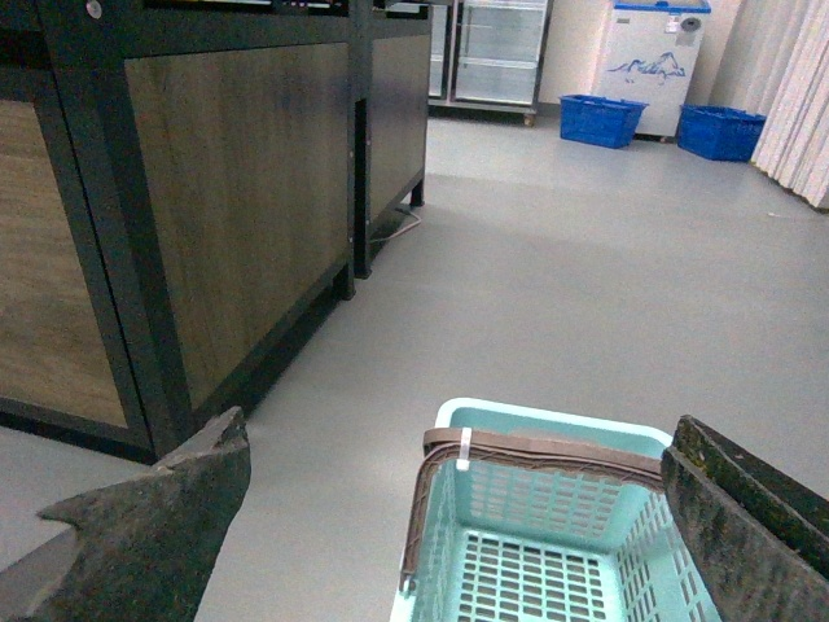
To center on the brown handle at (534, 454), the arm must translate right.
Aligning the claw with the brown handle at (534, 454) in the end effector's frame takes 3.8 inches right and 10.1 inches down.
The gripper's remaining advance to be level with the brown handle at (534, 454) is 9.9 inches.
